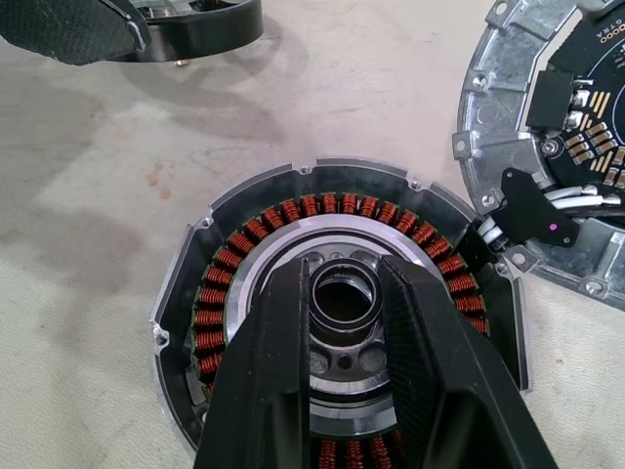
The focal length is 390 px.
Depth reading at the surface at (143, 175) (cm)? Leave out the unit.
14.9

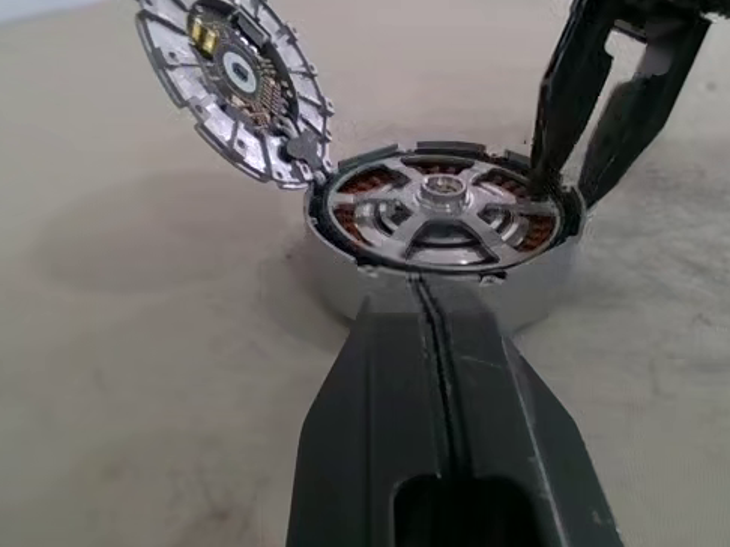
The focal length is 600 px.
Depth reading at the surface at (271, 340) (cm)? Leave out the unit.
17.9

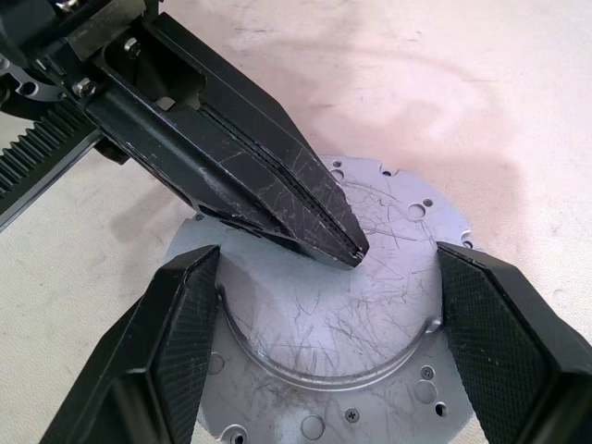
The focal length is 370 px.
Depth reading at the surface at (405, 403) (cm)? Leave out the unit.
8.3

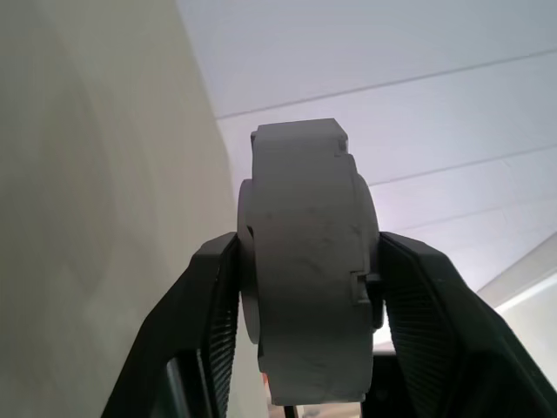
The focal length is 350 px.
Depth reading at the grey motor assembly at (306, 262) (cm)? Leave out the unit.
8.3

